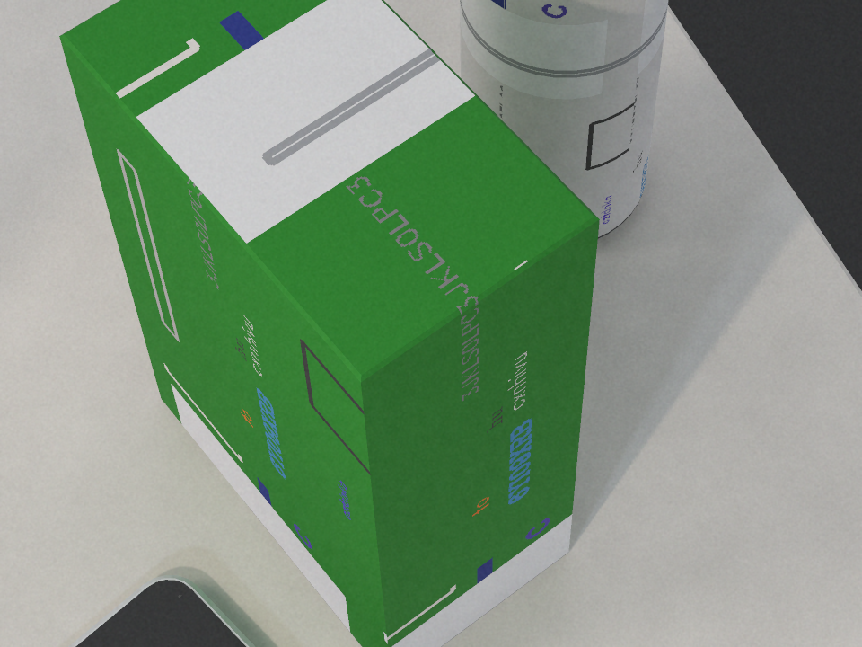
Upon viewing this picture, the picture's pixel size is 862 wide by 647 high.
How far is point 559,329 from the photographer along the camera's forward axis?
42.7 cm

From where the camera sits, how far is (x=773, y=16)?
1516 millimetres

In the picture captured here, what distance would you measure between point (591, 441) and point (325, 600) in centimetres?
8.4

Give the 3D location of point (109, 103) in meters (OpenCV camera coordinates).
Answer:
(-0.066, -0.045, 0.423)

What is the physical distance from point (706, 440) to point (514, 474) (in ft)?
0.328

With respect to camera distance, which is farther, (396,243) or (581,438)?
(581,438)

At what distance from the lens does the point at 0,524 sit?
1.791 ft

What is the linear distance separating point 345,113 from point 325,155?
0.011 metres

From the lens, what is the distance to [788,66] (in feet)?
4.899

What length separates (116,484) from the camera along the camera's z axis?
1.808ft

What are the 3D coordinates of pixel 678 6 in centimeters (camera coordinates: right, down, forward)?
(18.2, -23.3, 152.3)

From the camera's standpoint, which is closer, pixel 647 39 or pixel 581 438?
pixel 647 39

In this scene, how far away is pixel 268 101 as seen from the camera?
415 mm

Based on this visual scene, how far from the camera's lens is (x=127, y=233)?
47.8cm

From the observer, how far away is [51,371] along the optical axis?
56.9cm

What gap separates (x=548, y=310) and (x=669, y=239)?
0.581ft

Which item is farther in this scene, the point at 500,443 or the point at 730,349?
the point at 730,349

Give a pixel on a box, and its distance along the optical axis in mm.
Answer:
(348, 294), 392 mm
